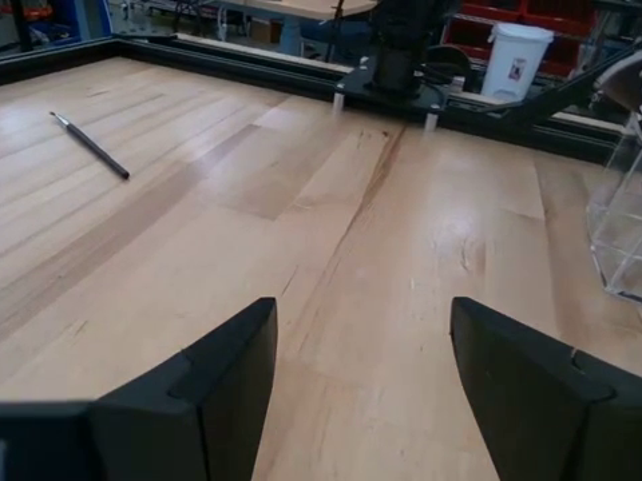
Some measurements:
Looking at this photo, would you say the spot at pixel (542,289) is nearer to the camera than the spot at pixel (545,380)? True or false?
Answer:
false
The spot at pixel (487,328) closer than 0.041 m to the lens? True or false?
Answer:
false
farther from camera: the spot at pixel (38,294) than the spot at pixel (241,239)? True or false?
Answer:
false
